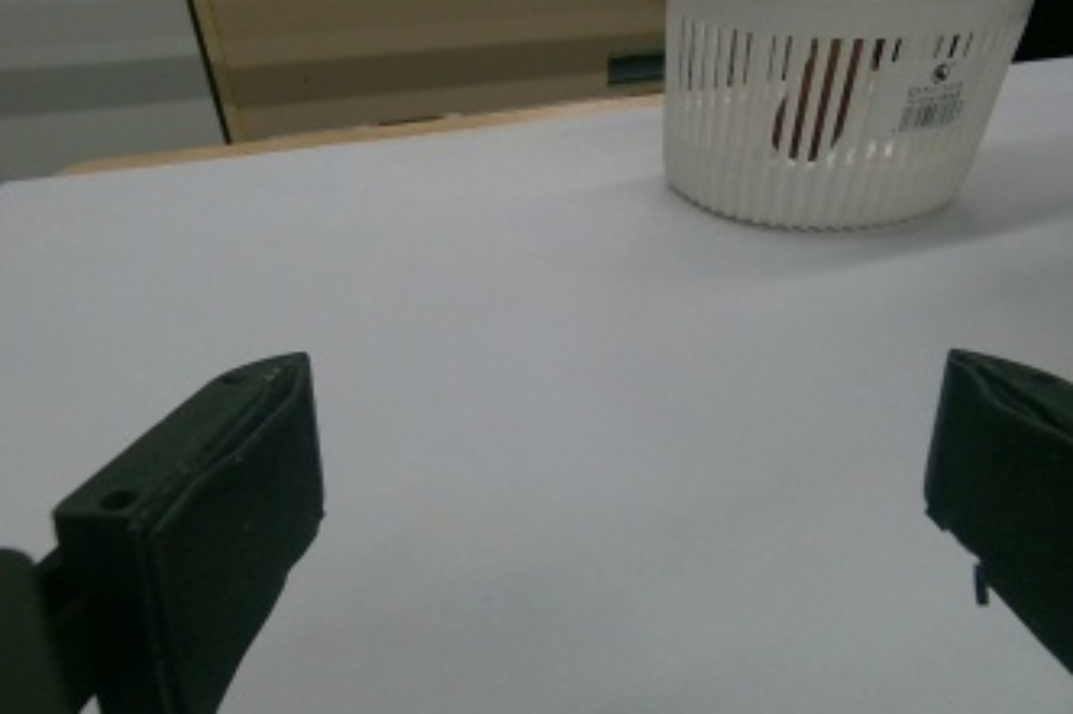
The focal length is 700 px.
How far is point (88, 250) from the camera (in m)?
0.307
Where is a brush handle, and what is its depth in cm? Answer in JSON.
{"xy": [812, 101], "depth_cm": 27.6}
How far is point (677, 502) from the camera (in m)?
0.181
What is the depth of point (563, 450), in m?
0.199
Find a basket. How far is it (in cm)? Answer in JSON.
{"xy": [848, 134], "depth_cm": 28.1}
